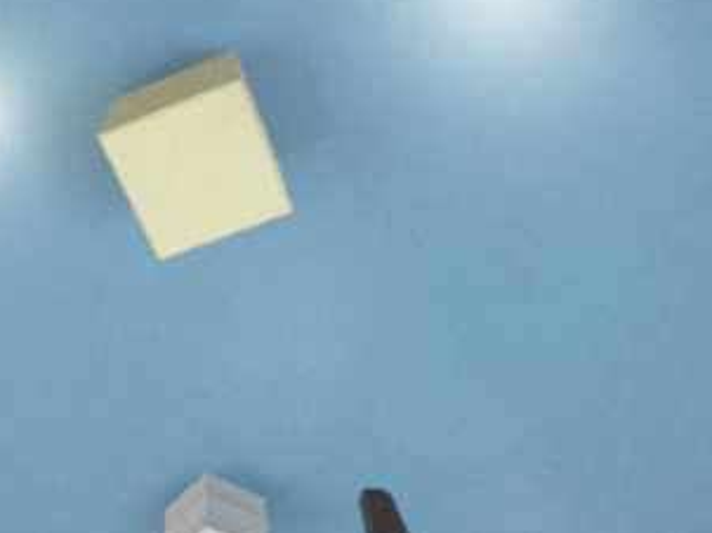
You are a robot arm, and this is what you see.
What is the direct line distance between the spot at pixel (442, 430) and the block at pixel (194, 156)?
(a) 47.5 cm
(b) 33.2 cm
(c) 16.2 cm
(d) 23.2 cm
d
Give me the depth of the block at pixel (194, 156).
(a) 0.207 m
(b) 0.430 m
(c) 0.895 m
a
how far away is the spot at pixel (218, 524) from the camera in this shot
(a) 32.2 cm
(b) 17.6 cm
a
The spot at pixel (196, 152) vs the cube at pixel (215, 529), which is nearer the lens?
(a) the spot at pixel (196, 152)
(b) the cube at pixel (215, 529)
a
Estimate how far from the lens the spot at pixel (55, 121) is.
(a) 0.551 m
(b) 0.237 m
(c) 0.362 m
b
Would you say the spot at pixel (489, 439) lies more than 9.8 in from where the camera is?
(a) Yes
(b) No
a
